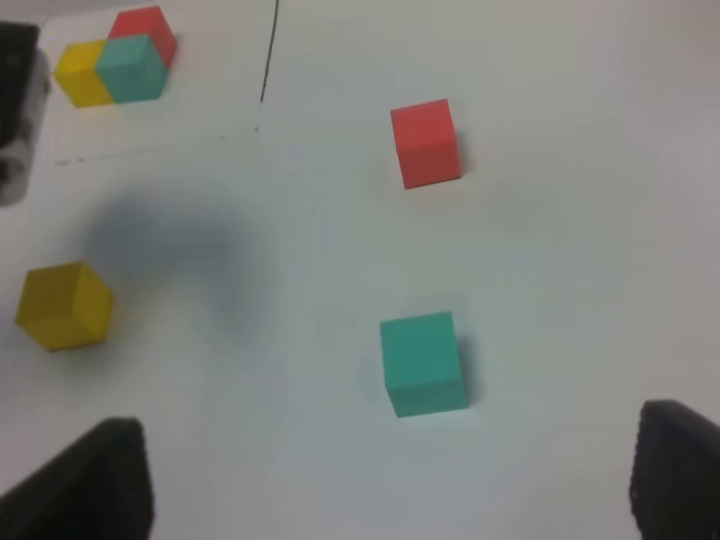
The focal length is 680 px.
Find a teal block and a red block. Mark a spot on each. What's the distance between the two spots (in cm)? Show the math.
Teal block: pixel (422, 362), depth ≈ 34.9 cm
Red block: pixel (424, 141), depth ≈ 44.7 cm
Offset across the image ≈ 13.4 cm
Depth offset = 44.7 - 34.9 = 9.8 cm
Total distance = √(offset across the image² + depth offset²) = √(13.4² + 9.8²) = 16.6 cm
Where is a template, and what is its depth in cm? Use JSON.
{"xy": [113, 62], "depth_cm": 56.9}
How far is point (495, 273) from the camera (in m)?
0.416
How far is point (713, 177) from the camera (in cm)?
43.3
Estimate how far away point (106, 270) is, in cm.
47.6
